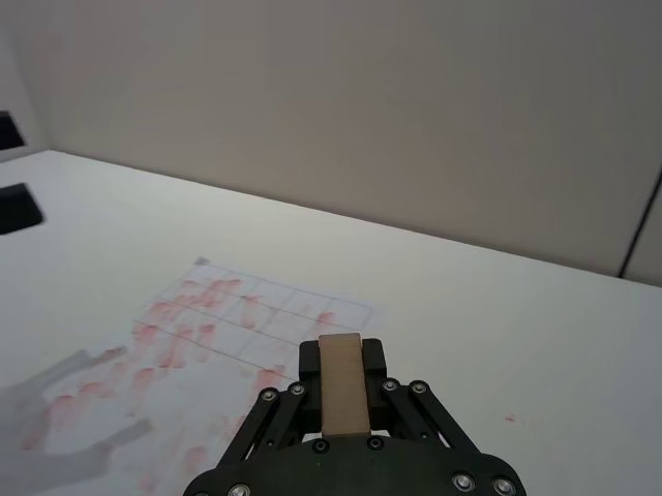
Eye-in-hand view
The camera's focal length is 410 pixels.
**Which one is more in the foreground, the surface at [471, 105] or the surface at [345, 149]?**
the surface at [471, 105]

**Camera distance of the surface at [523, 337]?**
32.5 centimeters

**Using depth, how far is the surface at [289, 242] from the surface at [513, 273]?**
23.1 centimeters

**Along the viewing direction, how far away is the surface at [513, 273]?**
38.7 centimeters

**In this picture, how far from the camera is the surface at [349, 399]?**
14.2 centimeters

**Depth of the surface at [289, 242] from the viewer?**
45.0 centimeters

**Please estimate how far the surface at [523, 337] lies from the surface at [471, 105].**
21.0 centimeters

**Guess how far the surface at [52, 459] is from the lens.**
24.2 centimeters

